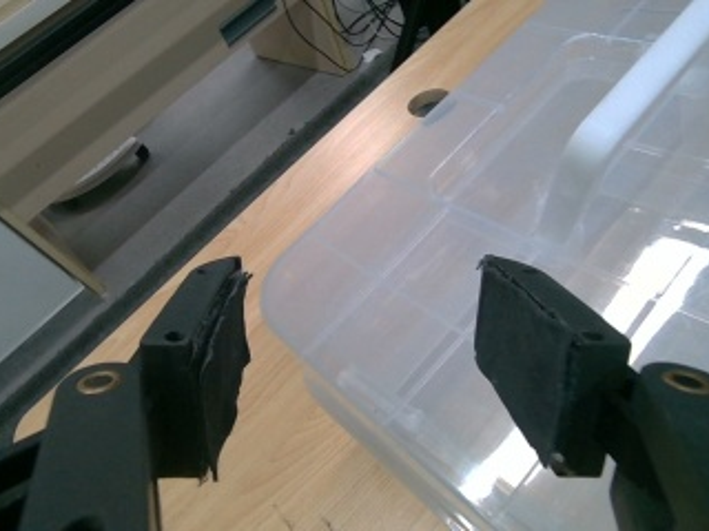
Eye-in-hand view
* **depth reading for the point at <253, 125>:** 1.75 m.
* **depth reading for the point at <49, 233>:** 1.49 m.
* **measured distance the point at <253, 125> to the point at <386, 67>:** 0.52 m.
* **farther item, the point at <118, 436> vs the point at <386, 67>:** The point at <386, 67>.
* **the point at <34, 375> depth from viewpoint:** 1.32 m.
* **the point at <464, 23> camera depth:** 0.63 m.
* **measured distance the point at <34, 375> to the point at <49, 233>:** 0.47 m.
* **the point at <58, 359> camera range:** 1.32 m.
